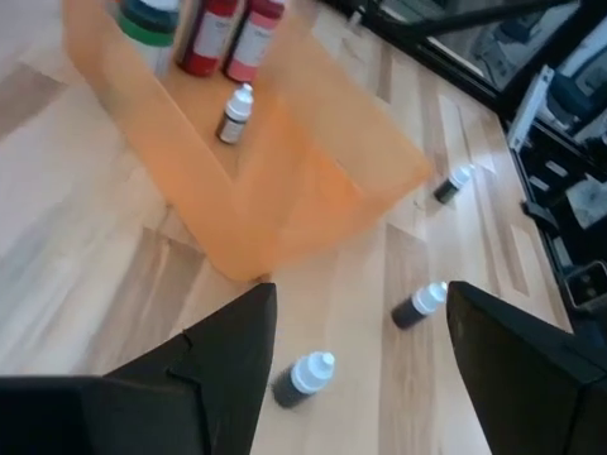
Calculate the distance from the surface at (393, 172) to the surface at (1, 276). (in cm) Round it. Tell me briefly.
Around 28 centimeters, point to point.
Calculate the distance from the surface at (481, 104) to the surface at (378, 215). (in cm) Round it. Tell me briefly.
Around 53 centimeters, point to point.
Calculate the distance from the surface at (187, 295) to the surface at (431, 181). (in cm) Round it. Tell me briefly.
Around 32 centimeters, point to point.
Estimate the camera's range to the surface at (481, 104). (in cm) Round it. Tell me briefly.
It's about 74 centimeters away.
Is the surface at (187, 295) or is the surface at (1, 276) the farther one from the camera? Tell me briefly.
The surface at (187, 295), I'd say.
